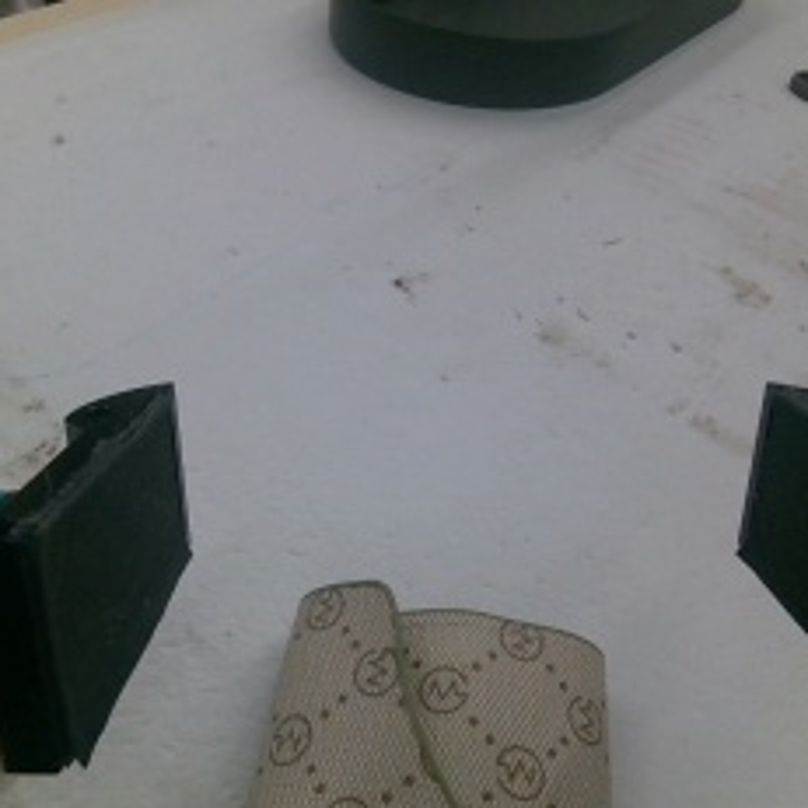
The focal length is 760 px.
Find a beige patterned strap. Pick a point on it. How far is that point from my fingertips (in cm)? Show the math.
Where the fingertips would meet: pixel (463, 470), depth ≈ 11.4 cm
Beige patterned strap: pixel (438, 722), depth ≈ 12.7 cm
Ahead = object depth − fingertip depth = 12.7 − 11.4 = 1.3 cm
Right of the fingertips ≈ -0.3 cm
Down from the fingertips ≈ 4.3 cm
Straight-line distance = √(ahead² + right² + down²) = √(1.3² + (-0.3)² + 4.3²) = 4.5 cm
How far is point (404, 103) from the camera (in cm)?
33.4
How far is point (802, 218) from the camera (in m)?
0.29
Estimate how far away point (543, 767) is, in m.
0.12
